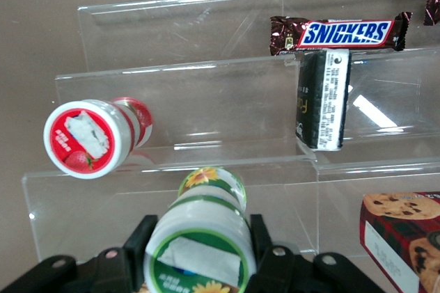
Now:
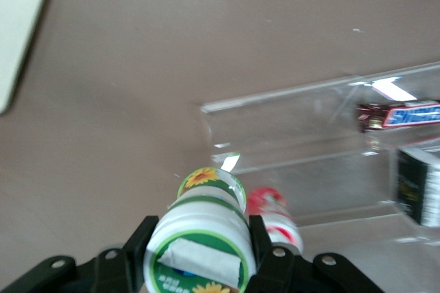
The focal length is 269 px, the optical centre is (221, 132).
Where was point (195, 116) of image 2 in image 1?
[73, 17]
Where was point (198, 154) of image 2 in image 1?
[74, 70]
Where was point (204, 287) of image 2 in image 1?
moved
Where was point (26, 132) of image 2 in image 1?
out of view
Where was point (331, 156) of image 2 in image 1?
[239, 93]
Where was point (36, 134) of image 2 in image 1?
out of view
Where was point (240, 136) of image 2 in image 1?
[128, 52]
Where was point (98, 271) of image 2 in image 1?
on the gripper
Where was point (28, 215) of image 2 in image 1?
out of view
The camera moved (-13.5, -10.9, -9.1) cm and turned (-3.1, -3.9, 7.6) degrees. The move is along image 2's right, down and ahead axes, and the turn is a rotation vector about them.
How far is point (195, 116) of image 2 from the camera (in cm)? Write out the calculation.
In image 1: (73, 17)
Lens distortion: small
Corrected for the turn = (73, 17) rotated by (3.1, 3.9, -7.6) degrees = (79, 23)
Disparity in x = 79 - 195 = -116 px
Pixels from centre = 79 - 221 = -142 px
Depth = (focal length * move right - pixels from centre * move ahead) / disparity = (269 * (-13.5) - (-142) * (-9.1)) / (-116) = (-3631.5 - 1292.2) / (-116) = -4923.7 / (-116) = 42.4 cm
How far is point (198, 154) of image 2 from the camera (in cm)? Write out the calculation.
In image 1: (74, 70)
Lens distortion: small
Corrected for the turn = (74, 70) rotated by (3.1, 3.9, -7.6) degrees = (88, 75)
Disparity in x = 88 - 198 = -110 px
Pixels from centre = 88 - 221 = -133 px
Depth = (focal length * move right - pixels from centre * move ahead) / disparity = (269 * (-13.5) - (-133) * (-9.1)) / (-110) = (-3631.5 - 1210.3) / (-110) = -4841.8 / (-110) = 44.0 cm
